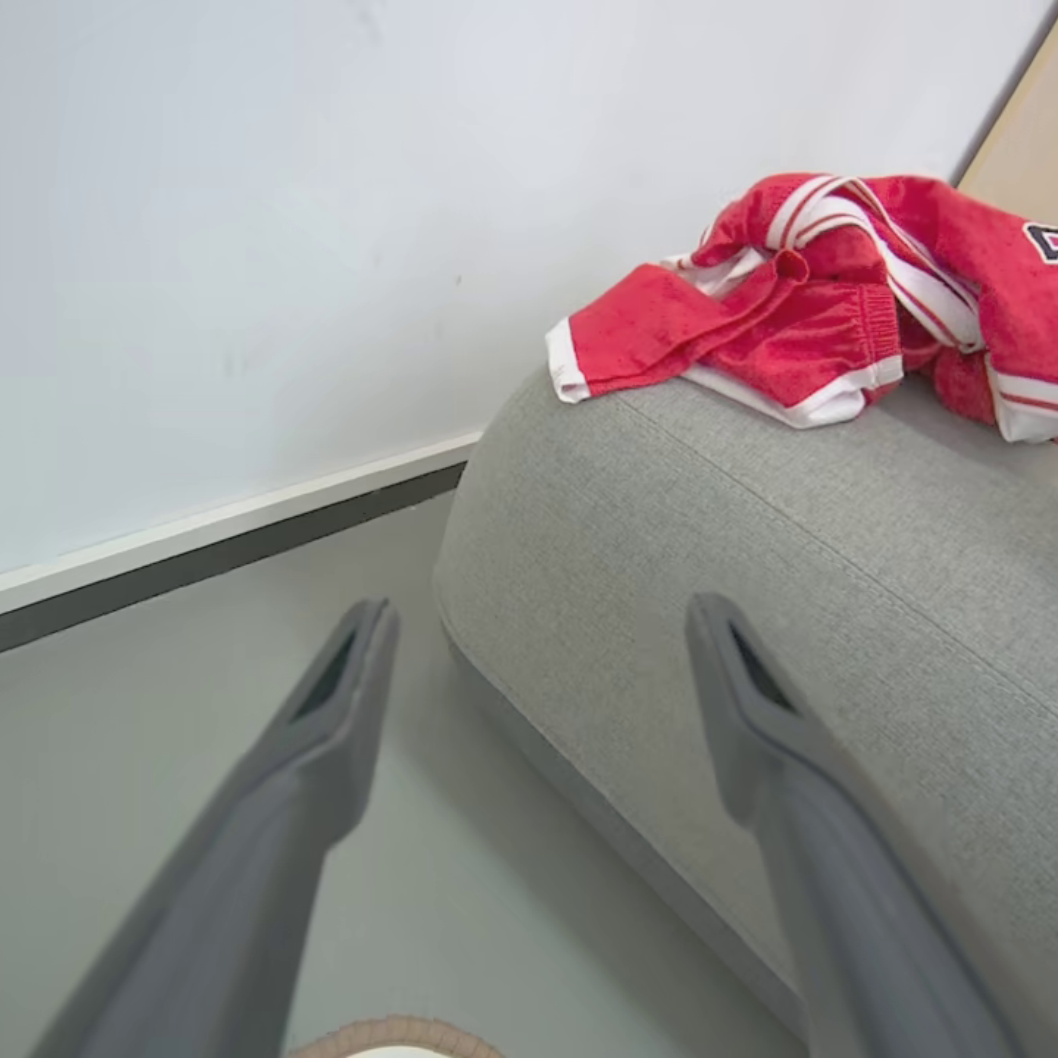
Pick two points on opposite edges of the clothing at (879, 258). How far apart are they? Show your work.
Actual size: about 13.1 cm
Opposite edges: (871, 405), (885, 177)
Apparent size = sqrt((885 - 871)^2 + (405 - 177)^2) = 228 px
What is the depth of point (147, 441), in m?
0.508
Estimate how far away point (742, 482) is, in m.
0.366
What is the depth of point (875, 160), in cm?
109.0
